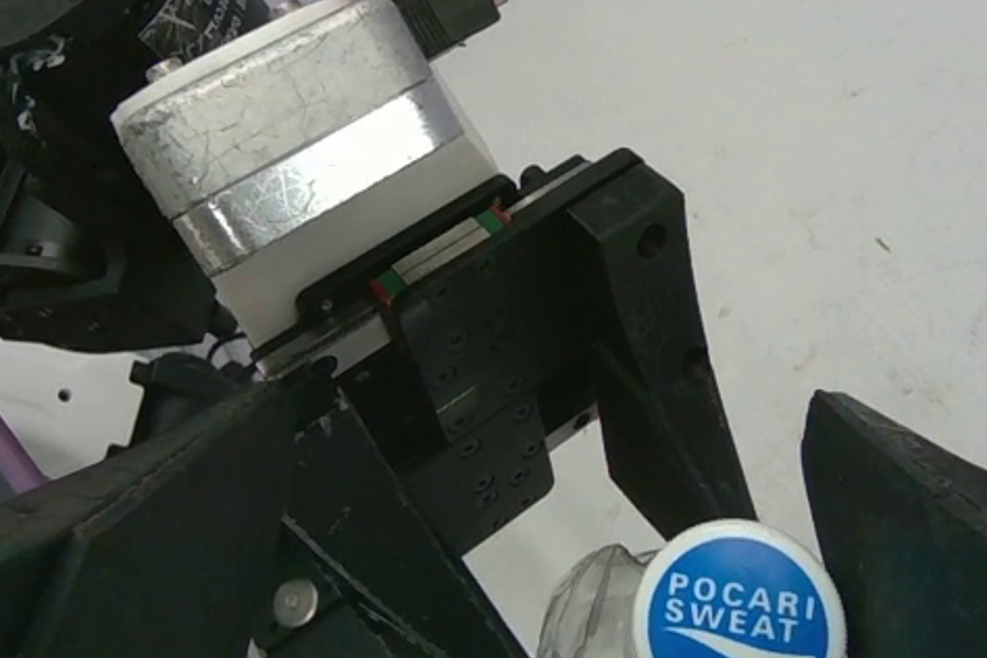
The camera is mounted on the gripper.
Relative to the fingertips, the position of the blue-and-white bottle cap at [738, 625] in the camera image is lower.
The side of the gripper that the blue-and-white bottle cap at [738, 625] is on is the right.
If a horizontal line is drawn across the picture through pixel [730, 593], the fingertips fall above it.
